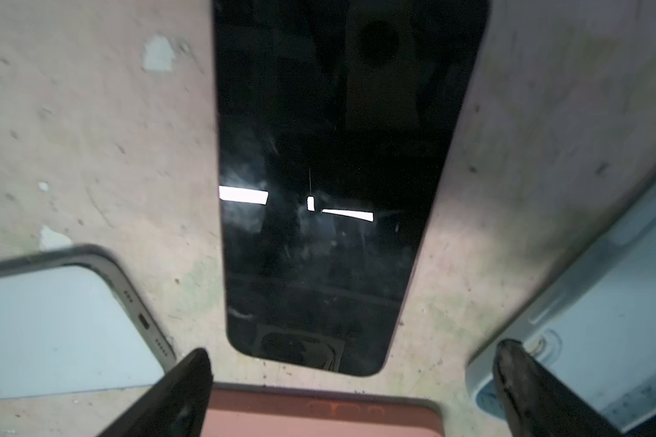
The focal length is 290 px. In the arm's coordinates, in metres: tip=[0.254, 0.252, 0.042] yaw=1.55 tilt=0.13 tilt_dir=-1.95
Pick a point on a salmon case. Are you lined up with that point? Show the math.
Salmon case: pixel (323, 414)
Going straight down, the gripper lands at: (355, 293)
Offset right in the picture ≈ -0.015 m
Offset up in the picture ≈ -0.068 m
Picture right, in the arm's axes = (cos(yaw), sin(yaw)) = (cos(1.55), sin(1.55)) = (0.021, 1.000)
Picture up, in the arm's axes = (-sin(yaw), cos(yaw)) = (-1.000, 0.021)
Move = offset right × picture right + offset up × picture up = -0.015 × (0.021, 1.000) + (-0.068) × (-1.000, 0.021) = (0.068, -0.016) m
Goal = tip + move = (0.254, 0.252) + (0.068, -0.016) = (0.322, 0.236) m
Distance to move = √(0.068² + (-0.016)²) = 0.070 m
Lined up (within 0.02 m)? 0.070 ≥ 0.02, so no
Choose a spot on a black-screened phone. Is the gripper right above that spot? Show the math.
Black-screened phone: pixel (346, 146)
Going straight down, the gripper lands at: (355, 293)
Offset right in the picture ≈ -0.003 m
Offset up in the picture ≈ 0.058 m
Picture right, in the arm's axes = (cos(yaw), sin(yaw)) = (cos(1.55), sin(1.55)) = (0.021, 1.000)
Picture up, in the arm's axes = (-sin(yaw), cos(yaw)) = (-1.000, 0.021)
Move = offset right × picture right + offset up × picture up = -0.003 × (0.021, 1.000) + 0.058 × (-1.000, 0.021) = (-0.058, -0.002) m
Goal = tip + move = (0.254, 0.252) + (-0.058, -0.002) = (0.196, 0.250) m
Distance to move = √((-0.058)² + (-0.002)²) = 0.058 m
Lined up (within 0.02 m)? 0.058 ≥ 0.02, so no
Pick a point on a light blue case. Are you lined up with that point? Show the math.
Light blue case: pixel (649, 281)
Going straight down, the gripper lands at: (355, 293)
Offset right in the picture ≈ 0.111 m
Offset up in the picture ≈ 0.012 m
Picture right, in the arm's axes = (cos(yaw), sin(yaw)) = (cos(1.55), sin(1.55)) = (0.021, 1.000)
Picture up, in the arm's axes = (-sin(yaw), cos(yaw)) = (-1.000, 0.021)
Move = offset right × picture right + offset up × picture up = 0.111 × (0.021, 1.000) + 0.012 × (-1.000, 0.021) = (-0.010, 0.111) m
Goal = tip + move = (0.254, 0.252) + (-0.010, 0.111) = (0.244, 0.363) m
Distance to move = √((-0.010)² + 0.111²) = 0.111 m
Lined up (within 0.02 m)? 0.111 ≥ 0.02, so no
